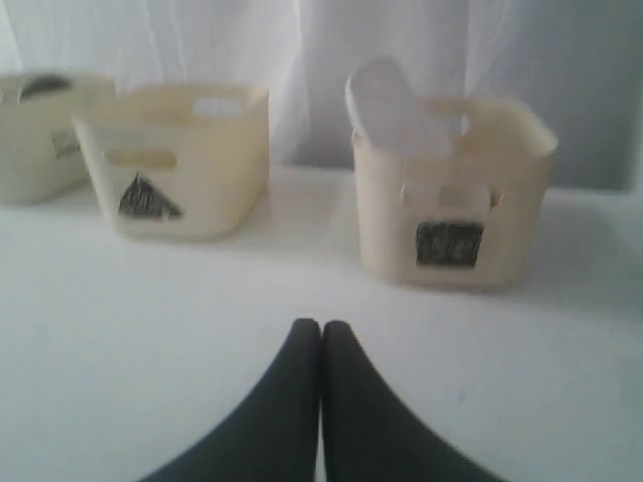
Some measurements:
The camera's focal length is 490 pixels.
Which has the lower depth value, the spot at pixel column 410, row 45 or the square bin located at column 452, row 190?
square bin located at column 452, row 190
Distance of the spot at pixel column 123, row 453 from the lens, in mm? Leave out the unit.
315
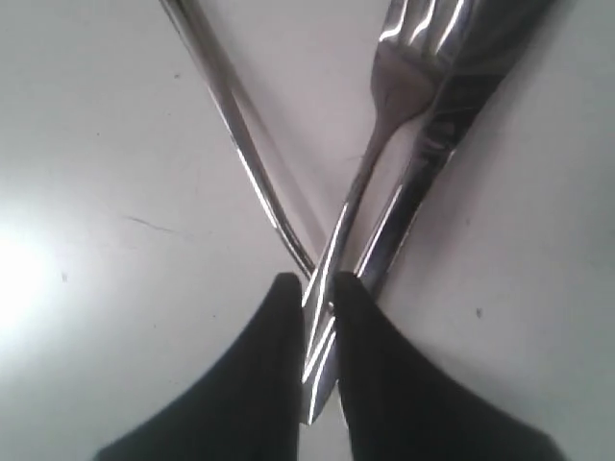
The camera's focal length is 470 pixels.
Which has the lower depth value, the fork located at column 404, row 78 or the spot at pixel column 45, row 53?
fork located at column 404, row 78
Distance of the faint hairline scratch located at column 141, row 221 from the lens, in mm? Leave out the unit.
228
